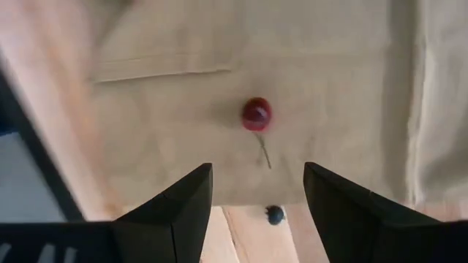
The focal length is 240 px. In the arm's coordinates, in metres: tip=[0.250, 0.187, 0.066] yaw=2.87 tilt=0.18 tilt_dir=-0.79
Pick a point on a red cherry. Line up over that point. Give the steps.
Red cherry: at (257, 108)
Spot straight below the gripper: (267, 131)
Error right in the picture ≈ -0.008 m
Error up in the picture ≈ 0.020 m
Picture right, in the arm's axes = (cos(yaw), sin(yaw)) = (cos(2.87), sin(2.87)) = (-0.963, 0.268)
Picture up, in the arm's axes = (-sin(yaw), cos(yaw)) = (-0.268, -0.963)
Move = error right × picture right + error up × picture up = -0.008 × (-0.963, 0.268) + 0.020 × (-0.268, -0.963) = (0.002, -0.021) m
Goal = tip + move = (0.250, 0.187) + (0.002, -0.021) = (0.252, 0.166) m
Distance to move = √(0.002² + (-0.021)²) = 0.021 m
Lined up before the move (within 0.02 m)? 0.021 ≥ 0.02, so no
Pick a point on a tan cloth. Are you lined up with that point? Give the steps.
Tan cloth: at (317, 52)
Spot straight below the gripper: (267, 131)
Error right in the picture ≈ 0.031 m
Error up in the picture ≈ 0.056 m
Picture right, in the arm's axes = (cos(yaw), sin(yaw)) = (cos(2.87), sin(2.87)) = (-0.963, 0.268)
Picture up, in the arm's axes = (-sin(yaw), cos(yaw)) = (-0.268, -0.963)
Move = error right × picture right + error up × picture up = 0.031 × (-0.963, 0.268) + 0.056 × (-0.268, -0.963) = (-0.045, -0.046) m
Goal = tip + move = (0.250, 0.187) + (-0.045, -0.046) = (0.205, 0.141) m
Distance to move = √((-0.045)² + (-0.046)²) = 0.064 m
Lined up (within 0.02 m)? 0.064 ≥ 0.02, so no
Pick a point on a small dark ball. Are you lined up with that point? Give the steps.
Small dark ball: at (275, 212)
Spot straight below the gripper: (267, 131)
Error right in the picture ≈ 0.009 m
Error up in the picture ≈ -0.069 m
Picture right, in the arm's axes = (cos(yaw), sin(yaw)) = (cos(2.87), sin(2.87)) = (-0.963, 0.268)
Picture up, in the arm's axes = (-sin(yaw), cos(yaw)) = (-0.268, -0.963)
Move = error right × picture right + error up × picture up = 0.009 × (-0.963, 0.268) + (-0.069) × (-0.268, -0.963) = (0.010, 0.069) m
Goal = tip + move = (0.250, 0.187) + (0.010, 0.069) = (0.260, 0.256) m
Distance to move = √(0.010² + 0.069²) = 0.070 m
Lined up (within 0.02 m)? 0.070 ≥ 0.02, so no
